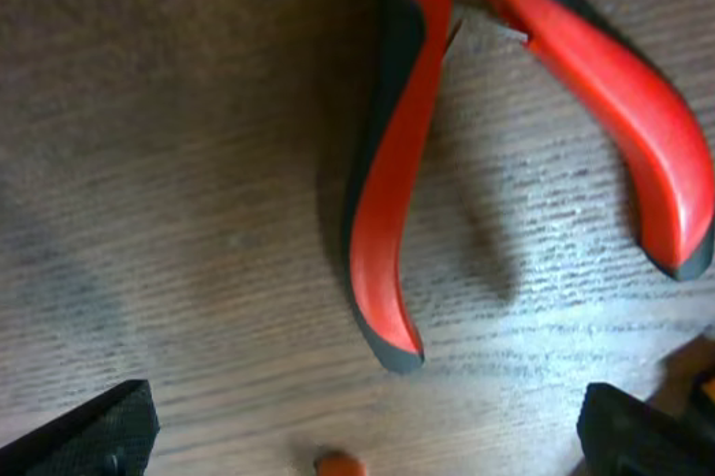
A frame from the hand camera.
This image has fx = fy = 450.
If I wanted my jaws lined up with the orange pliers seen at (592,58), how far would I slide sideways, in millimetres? Right by 37 millimetres
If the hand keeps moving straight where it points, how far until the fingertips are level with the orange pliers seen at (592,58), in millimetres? 5 millimetres
